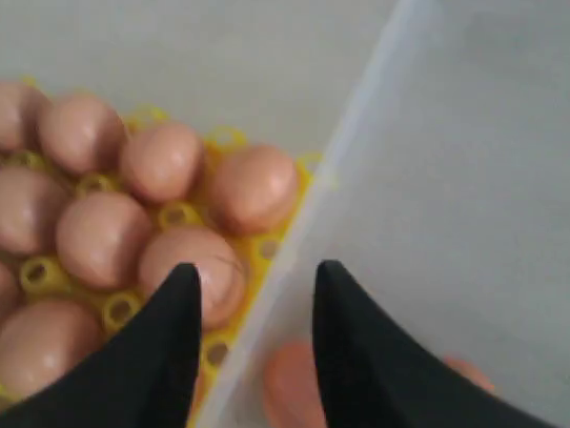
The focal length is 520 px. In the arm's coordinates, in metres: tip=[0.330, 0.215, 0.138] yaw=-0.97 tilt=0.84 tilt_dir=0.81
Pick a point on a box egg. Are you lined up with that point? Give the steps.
Box egg: at (290, 393)
Where the gripper would land if lowered vertically: (306, 351)
Gap right in the picture: about -0.006 m
Gap up in the picture: about -0.016 m
Picture right, in the arm's axes = (cos(yaw), sin(yaw)) = (cos(-0.97), sin(-0.97)) = (0.565, -0.825)
Picture up, in the arm's axes = (-sin(yaw), cos(yaw)) = (0.825, 0.565)
Move = gap right * picture right + gap up * picture up = -0.006 * (0.565, -0.825) + (-0.016) * (0.825, 0.565) = (-0.017, -0.004) m
Goal = tip + move = (0.330, 0.215) + (-0.017, -0.004) = (0.313, 0.211) m
Length of the move = sqrt((-0.017)^2 + (-0.004)^2) = 0.017 m
Lined up (within 0.02 m)? 0.017 < 0.02, so yes
